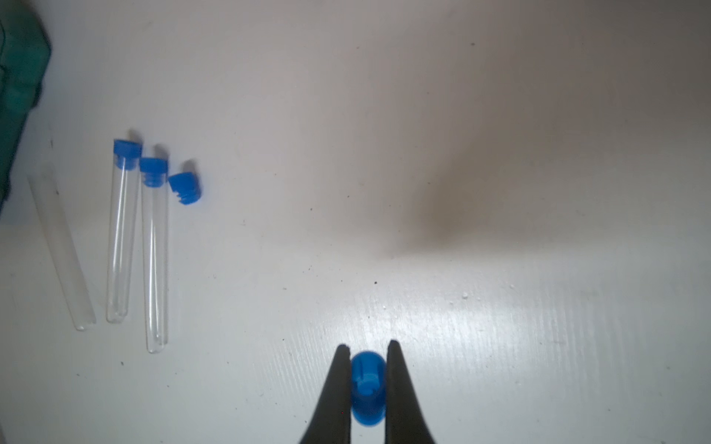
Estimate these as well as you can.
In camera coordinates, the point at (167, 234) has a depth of 208 millimetres.
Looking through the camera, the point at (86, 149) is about 226 millimetres away.
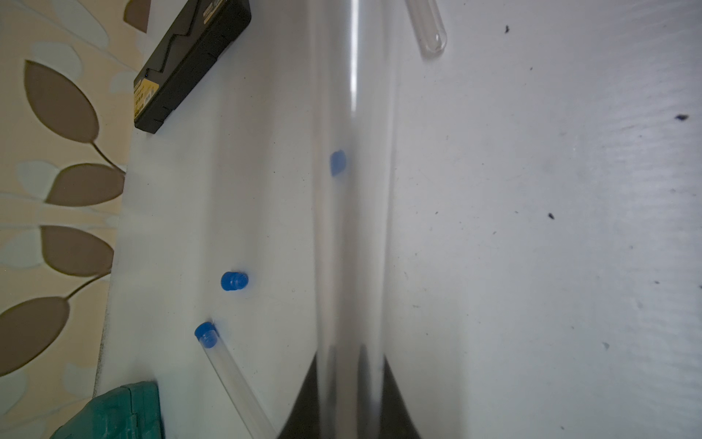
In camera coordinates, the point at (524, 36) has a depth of 134 millimetres.
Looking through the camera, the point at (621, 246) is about 106 millimetres away.
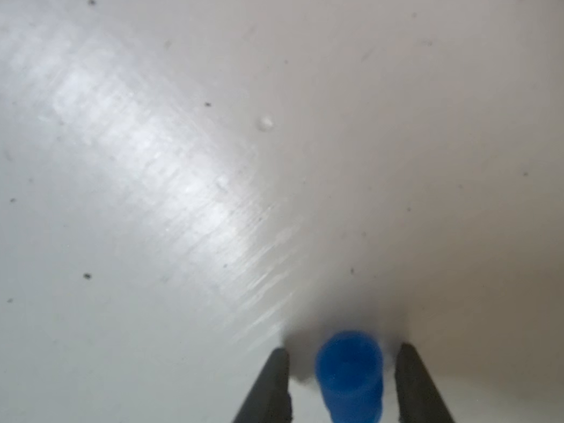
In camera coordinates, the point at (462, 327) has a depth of 100 millimetres.
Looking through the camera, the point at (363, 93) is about 75 millimetres away.
